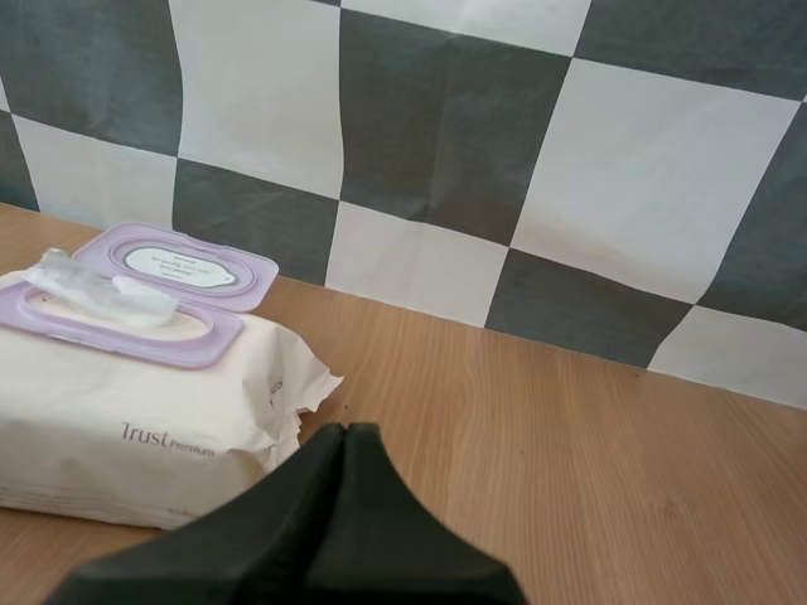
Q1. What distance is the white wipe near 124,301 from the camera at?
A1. 24.9 cm

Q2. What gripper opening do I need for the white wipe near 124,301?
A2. 2.0 cm

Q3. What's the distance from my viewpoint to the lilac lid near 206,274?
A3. 31.7 cm

